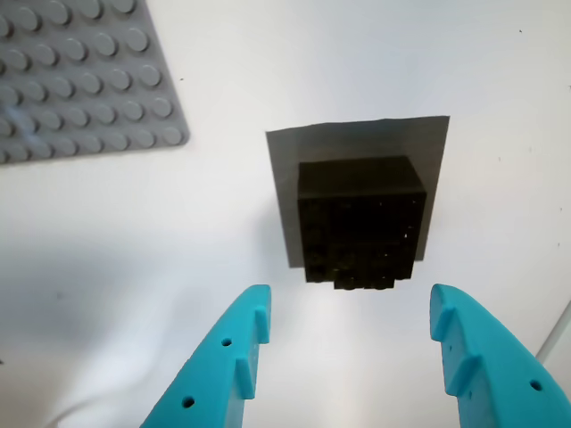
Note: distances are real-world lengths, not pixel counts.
Question: Estimate the distance that separates point 321,127 and point 533,325. A rough figure will do.
Answer: 5 in

Question: What is the direct line distance between point 430,125 and point 543,199? A rough figure will do.
Answer: 2 in

Question: Checking: how far is point 344,123 from my camera right now? A rough figure will do.
Answer: 4 in

Question: How far does point 344,123 sit from point 510,242? A rough figure will do.
Answer: 3 in

Question: Checking: how far is point 321,127 from my camera right now? A rough figure will do.
Answer: 4 in

